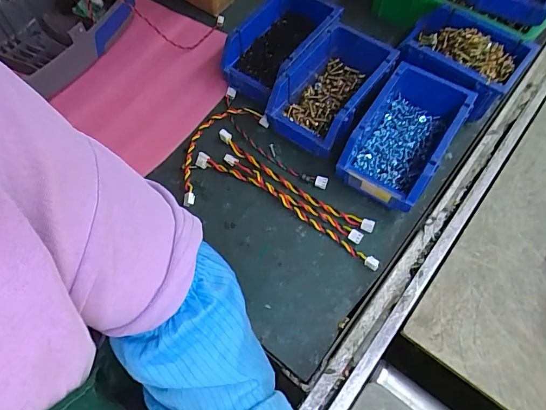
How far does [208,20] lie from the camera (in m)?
0.692

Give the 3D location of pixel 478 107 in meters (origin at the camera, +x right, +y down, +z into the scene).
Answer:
(0.270, -0.128, 0.524)

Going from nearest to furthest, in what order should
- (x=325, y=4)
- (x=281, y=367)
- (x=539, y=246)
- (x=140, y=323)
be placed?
(x=140, y=323), (x=281, y=367), (x=539, y=246), (x=325, y=4)

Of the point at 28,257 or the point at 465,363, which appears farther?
the point at 465,363

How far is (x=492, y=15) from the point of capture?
55.1cm

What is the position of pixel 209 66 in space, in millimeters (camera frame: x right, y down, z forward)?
(-94, -205, 591)

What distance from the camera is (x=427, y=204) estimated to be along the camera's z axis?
1.663 feet

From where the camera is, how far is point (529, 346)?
44.0 centimetres

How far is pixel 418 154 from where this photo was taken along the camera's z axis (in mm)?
520

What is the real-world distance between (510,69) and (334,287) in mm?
367

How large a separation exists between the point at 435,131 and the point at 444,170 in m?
0.053

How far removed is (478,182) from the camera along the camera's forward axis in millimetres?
539

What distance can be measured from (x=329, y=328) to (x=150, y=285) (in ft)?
0.839

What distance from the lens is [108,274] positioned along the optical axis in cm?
20.7

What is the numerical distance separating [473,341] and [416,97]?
30.7 centimetres

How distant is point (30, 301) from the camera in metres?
0.163

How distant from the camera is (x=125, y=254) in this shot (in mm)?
216

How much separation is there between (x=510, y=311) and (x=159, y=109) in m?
0.516

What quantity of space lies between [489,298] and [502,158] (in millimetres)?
205

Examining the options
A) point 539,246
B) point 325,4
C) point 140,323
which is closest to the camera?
point 140,323

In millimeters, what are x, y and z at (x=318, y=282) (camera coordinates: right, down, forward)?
(53, 89, 460)

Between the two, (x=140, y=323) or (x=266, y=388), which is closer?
(x=140, y=323)
